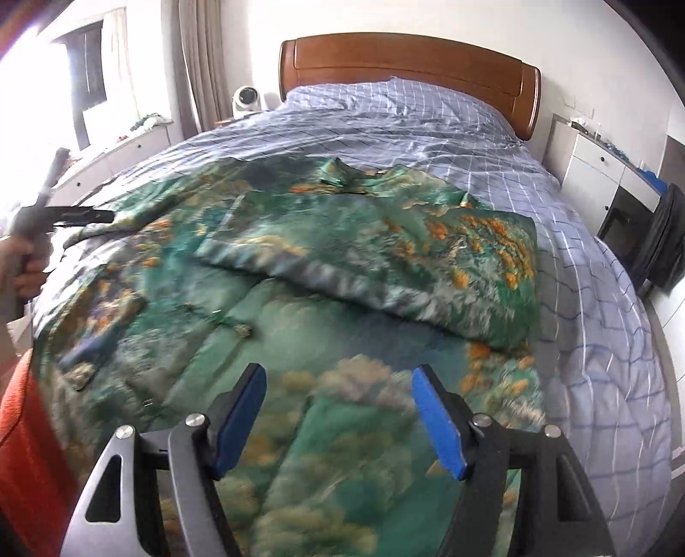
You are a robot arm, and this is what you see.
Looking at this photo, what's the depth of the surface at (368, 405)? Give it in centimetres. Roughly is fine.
15
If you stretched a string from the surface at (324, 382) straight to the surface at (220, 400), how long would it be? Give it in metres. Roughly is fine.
0.09
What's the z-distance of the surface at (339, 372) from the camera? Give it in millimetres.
170
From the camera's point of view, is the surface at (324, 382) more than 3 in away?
Yes.
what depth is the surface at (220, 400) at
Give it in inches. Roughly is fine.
3
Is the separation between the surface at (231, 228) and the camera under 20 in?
Yes.
